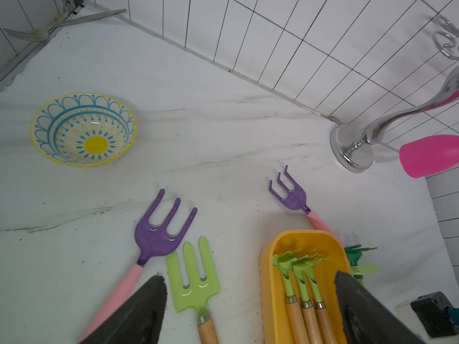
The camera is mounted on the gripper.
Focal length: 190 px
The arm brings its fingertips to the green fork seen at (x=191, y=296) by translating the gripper 80 millimeters to the left, 210 millimeters down and 123 millimeters forward.
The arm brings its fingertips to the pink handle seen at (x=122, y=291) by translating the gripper 170 millimeters to the left, 175 millimeters down and 108 millimeters forward.
